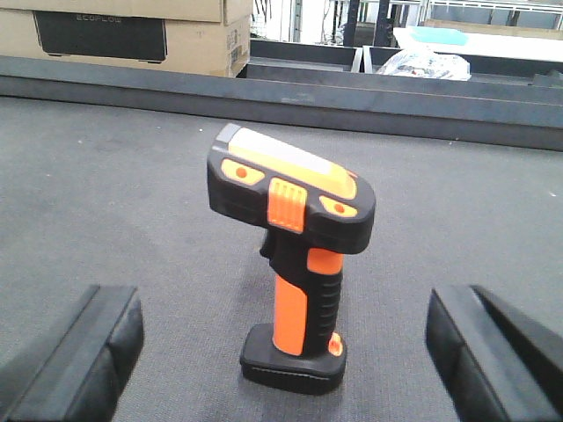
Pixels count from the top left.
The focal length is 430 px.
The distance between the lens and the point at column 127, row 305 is 3.9 inches.
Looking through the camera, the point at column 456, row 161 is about 27.6 inches away.
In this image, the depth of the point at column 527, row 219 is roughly 21.9 inches.
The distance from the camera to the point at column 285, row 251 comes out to 11.0 inches.
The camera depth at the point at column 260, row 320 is 15.3 inches.
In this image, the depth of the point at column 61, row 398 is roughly 2.9 inches.
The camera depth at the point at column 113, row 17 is 31.7 inches.
